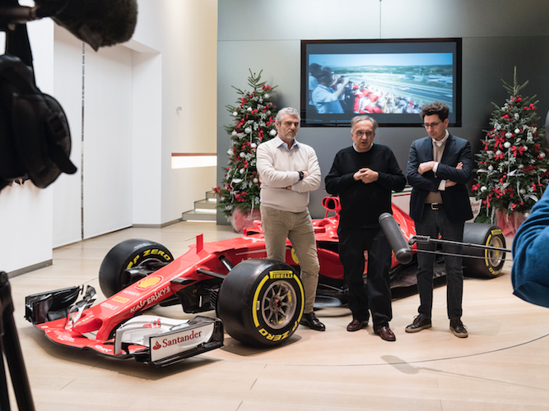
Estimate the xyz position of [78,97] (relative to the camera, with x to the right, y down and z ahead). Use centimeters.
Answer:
(-288, -159, 766)

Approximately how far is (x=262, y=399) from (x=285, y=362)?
52cm

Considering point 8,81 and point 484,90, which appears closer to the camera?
point 8,81

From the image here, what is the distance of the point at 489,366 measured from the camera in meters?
3.06

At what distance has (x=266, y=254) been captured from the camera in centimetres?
410

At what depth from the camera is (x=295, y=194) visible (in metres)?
3.79

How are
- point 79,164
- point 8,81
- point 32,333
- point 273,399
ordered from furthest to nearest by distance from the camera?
1. point 79,164
2. point 32,333
3. point 273,399
4. point 8,81

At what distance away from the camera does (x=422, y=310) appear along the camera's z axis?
12.6ft

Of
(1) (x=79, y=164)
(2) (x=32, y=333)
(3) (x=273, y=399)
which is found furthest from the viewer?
(1) (x=79, y=164)

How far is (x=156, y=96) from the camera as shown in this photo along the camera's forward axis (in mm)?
9410

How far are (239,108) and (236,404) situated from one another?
6842mm

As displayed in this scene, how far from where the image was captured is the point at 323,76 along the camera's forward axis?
902 centimetres

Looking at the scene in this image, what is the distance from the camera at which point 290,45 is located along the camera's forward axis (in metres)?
9.19

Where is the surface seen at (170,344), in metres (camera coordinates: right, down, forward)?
(-0.56, 0.75, 2.78)

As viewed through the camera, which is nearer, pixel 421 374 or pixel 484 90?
pixel 421 374

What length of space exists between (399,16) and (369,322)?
660cm

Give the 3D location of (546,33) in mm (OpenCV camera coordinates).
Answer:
(4554, -2891, 8664)

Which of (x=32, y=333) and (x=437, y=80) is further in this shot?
(x=437, y=80)

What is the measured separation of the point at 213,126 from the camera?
13.4m

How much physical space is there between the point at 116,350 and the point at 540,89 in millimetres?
8377

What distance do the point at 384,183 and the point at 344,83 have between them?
5.62m

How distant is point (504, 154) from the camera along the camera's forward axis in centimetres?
813

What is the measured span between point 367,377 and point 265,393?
60 cm
